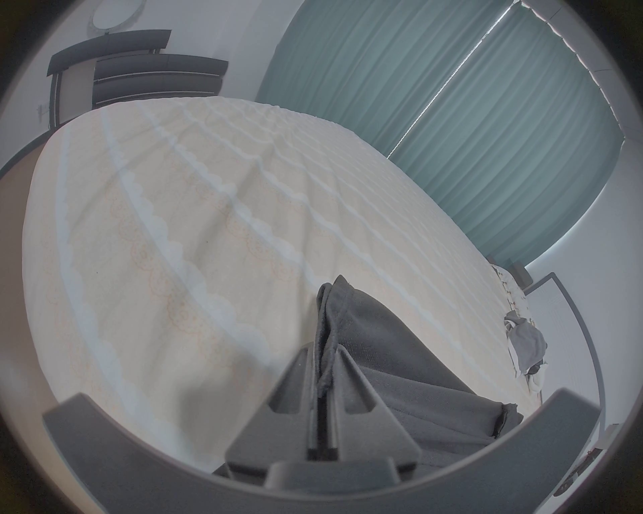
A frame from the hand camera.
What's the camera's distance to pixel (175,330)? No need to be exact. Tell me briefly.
About 8 cm from the camera.

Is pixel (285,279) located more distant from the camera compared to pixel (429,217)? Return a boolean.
False

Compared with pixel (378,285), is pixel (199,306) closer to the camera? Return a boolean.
True

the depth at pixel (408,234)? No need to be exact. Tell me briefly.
33 cm, roughly.

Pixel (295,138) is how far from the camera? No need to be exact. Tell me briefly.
Close to 35 cm.

